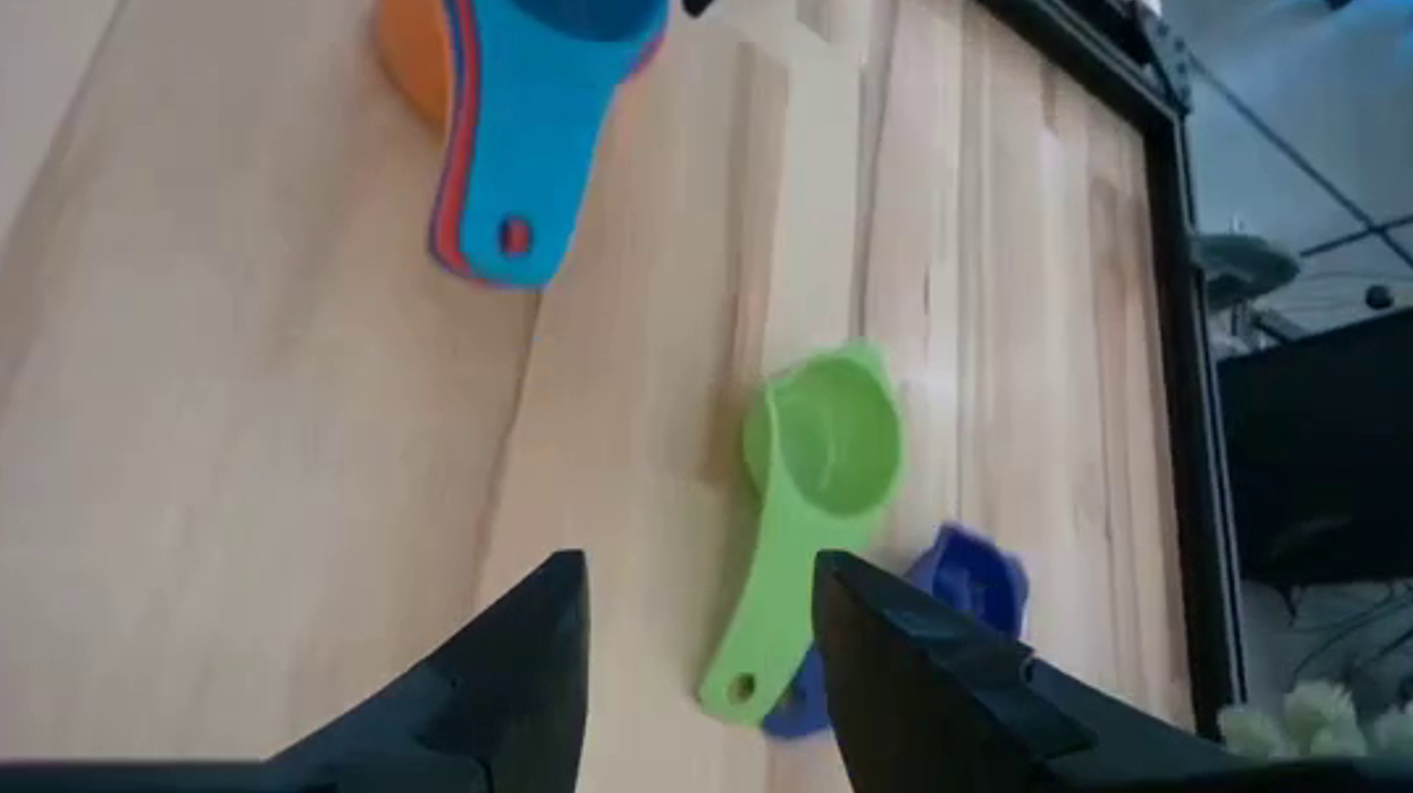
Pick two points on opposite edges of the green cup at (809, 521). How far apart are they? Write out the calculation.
Real size ≈ 12.3 cm
Opposite edges: (779, 700), (839, 351)
Size in pixels = √((839 - 779)² + (700 - 351)²) = 354 px
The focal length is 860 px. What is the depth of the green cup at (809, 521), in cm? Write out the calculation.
Depth = focal length × real size / size in pixels = 860 × 12.3 / 354 = 29.9 cm
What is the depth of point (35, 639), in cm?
19.3
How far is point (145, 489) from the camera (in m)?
0.211
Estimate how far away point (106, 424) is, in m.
0.210
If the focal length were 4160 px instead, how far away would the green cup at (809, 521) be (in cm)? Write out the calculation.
Depth = focal length × real size / size in pixels = 4160 × 12.3 / 354 = 144.5 cm
